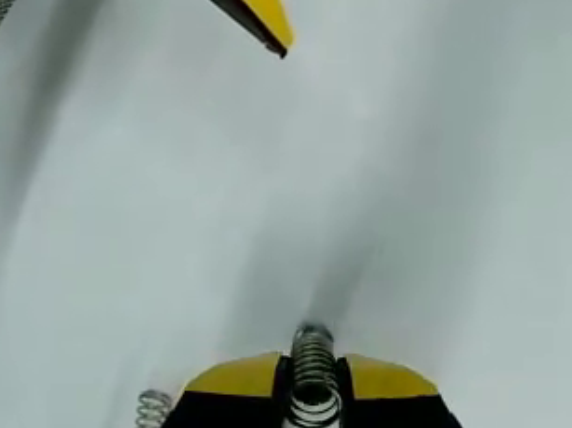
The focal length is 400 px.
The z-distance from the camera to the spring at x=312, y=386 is 4 inches.
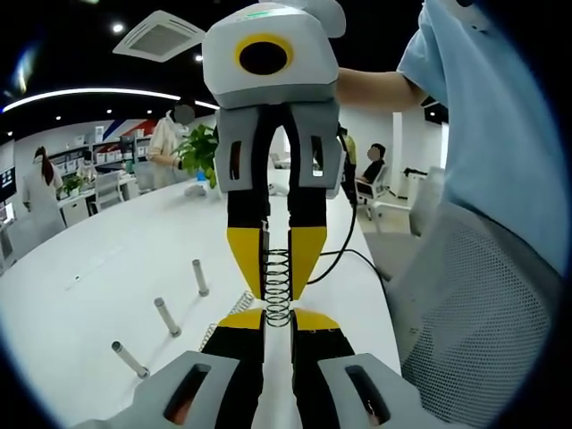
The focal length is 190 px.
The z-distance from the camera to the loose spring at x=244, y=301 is 9 inches.
